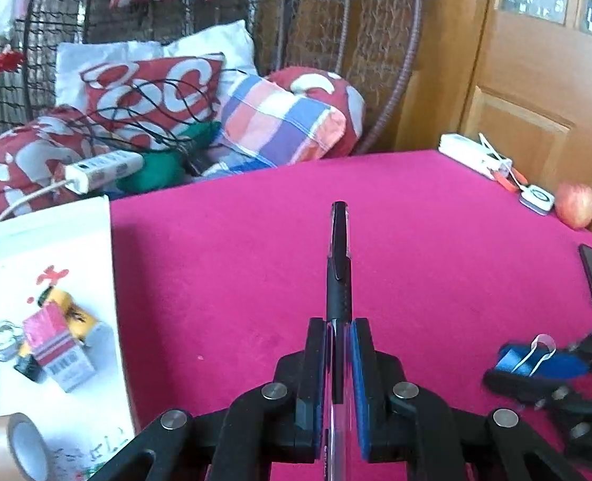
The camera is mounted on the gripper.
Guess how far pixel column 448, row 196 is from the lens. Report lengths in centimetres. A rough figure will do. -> Around 46 centimetres.
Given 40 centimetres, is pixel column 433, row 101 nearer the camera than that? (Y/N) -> N
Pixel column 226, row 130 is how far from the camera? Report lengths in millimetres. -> I'd say 651 millimetres.
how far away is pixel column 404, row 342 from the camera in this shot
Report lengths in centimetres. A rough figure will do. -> About 24 centimetres.
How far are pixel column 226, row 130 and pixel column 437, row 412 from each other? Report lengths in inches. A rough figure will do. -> Looks like 26 inches.
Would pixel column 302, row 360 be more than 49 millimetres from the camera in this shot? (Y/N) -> Y
